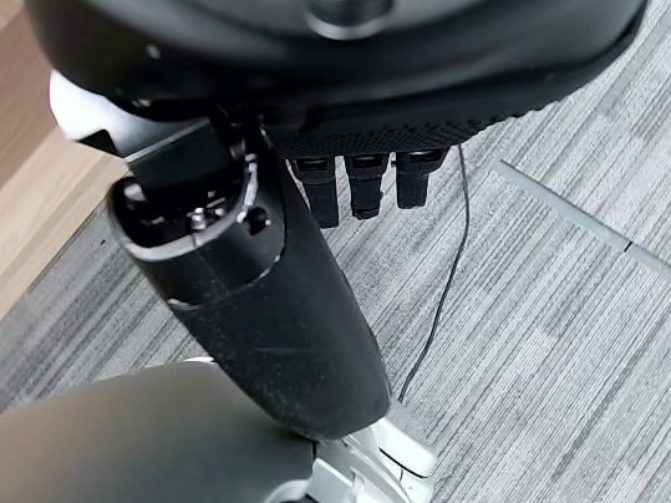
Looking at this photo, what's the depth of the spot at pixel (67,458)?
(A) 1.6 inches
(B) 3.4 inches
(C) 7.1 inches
(B) 3.4 inches

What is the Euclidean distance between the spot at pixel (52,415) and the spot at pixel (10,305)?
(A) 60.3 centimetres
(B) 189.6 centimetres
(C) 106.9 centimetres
(A) 60.3 centimetres

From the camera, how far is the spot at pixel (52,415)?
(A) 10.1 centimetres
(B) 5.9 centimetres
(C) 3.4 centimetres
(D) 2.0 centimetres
(A) 10.1 centimetres

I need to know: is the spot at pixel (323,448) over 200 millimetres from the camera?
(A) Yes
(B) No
(B) No

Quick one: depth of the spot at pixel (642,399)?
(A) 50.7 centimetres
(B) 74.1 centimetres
(A) 50.7 centimetres

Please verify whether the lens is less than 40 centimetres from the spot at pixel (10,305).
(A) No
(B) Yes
(A) No

